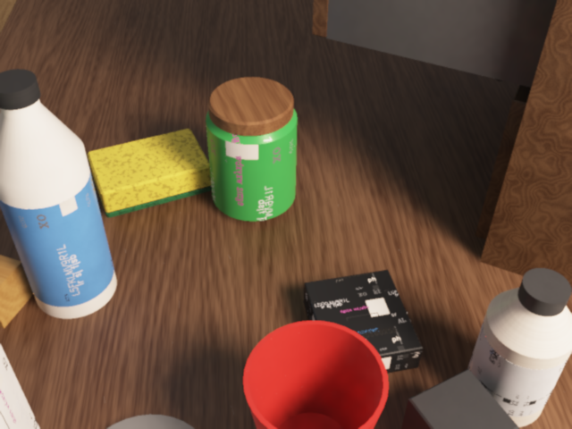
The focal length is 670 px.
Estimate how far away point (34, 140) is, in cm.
45.5
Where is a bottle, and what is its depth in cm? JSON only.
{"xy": [51, 204], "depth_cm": 47.6}
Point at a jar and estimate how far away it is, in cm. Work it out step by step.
Pixel: (252, 147)
Edge pixels: (251, 77), (251, 221)
Span in pixels = 221 - 77 = 144 px
True span ~ 13.3 cm
Distance = focal length * true span / span in pixels = 670 * 13.3 / 144 = 61.9 cm
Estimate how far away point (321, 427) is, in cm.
48.2
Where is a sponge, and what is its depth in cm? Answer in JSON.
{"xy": [149, 172], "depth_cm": 64.8}
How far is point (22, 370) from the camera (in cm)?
52.1
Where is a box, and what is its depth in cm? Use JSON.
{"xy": [367, 315], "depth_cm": 52.9}
